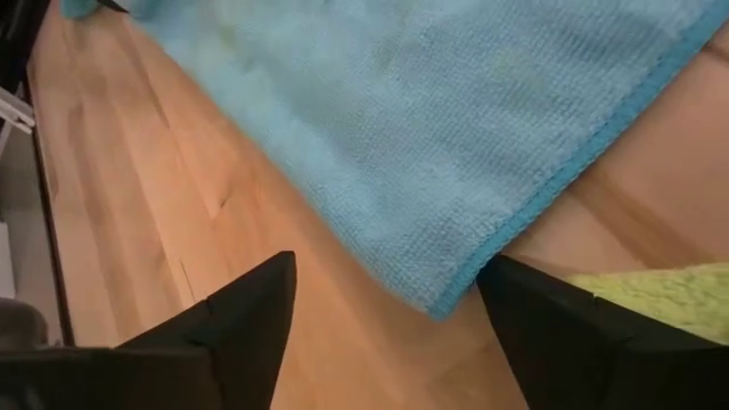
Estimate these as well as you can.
Measured directly from the gripper's fingertips, is the cloth seen at <679, 296> at most 3 cm away? Return a boolean.
Answer: false
Is the light blue microfiber towel seen at <431, 108> close enough for the gripper's fingertips, given they can travel 2.2 cm at most? Return a boolean.
Answer: false
